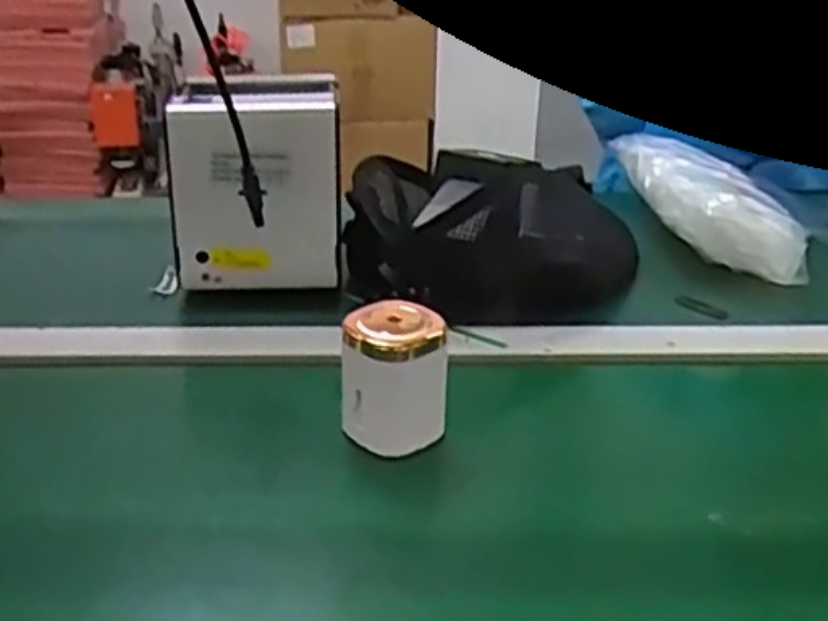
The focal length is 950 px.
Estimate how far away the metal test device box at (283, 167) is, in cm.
76.6
